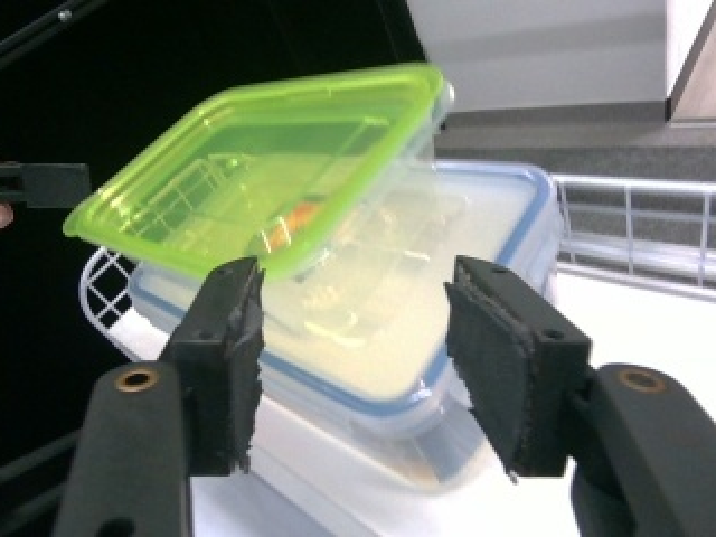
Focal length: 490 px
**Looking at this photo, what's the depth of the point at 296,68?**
about 141.6 cm

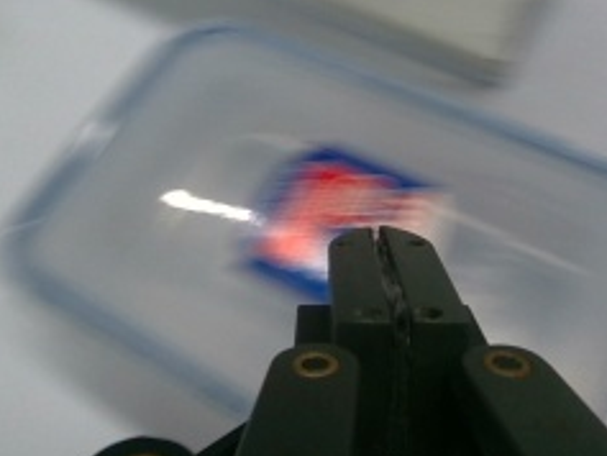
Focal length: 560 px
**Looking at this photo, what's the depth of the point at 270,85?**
about 29.2 cm

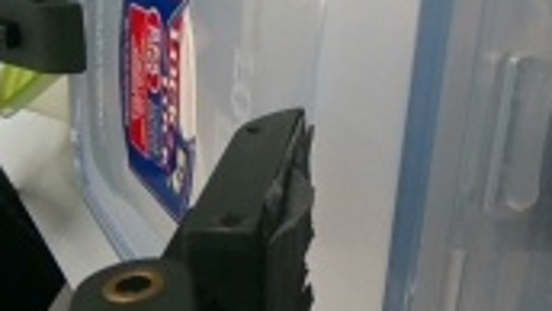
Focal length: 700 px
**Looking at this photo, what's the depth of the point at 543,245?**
about 9.3 cm

